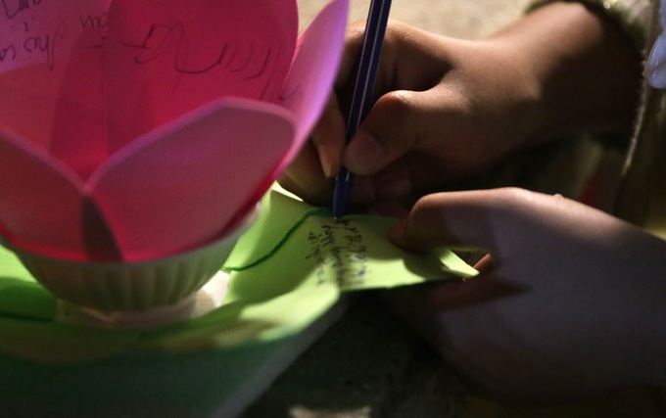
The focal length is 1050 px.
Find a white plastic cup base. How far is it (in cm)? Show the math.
Position in the image: (152, 314)
Endpoints: (58, 320), (224, 295)
Apparent span = sqrt((224 - 58)**2 + (320 - 295)**2) = 168 px
True span ~ 5.6 cm
Depth = focal length * true span / apparent span = 1050 * 5.6 / 168 = 35.0 cm
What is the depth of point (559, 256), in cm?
37.5
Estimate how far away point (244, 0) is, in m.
0.376
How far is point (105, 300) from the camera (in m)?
0.334
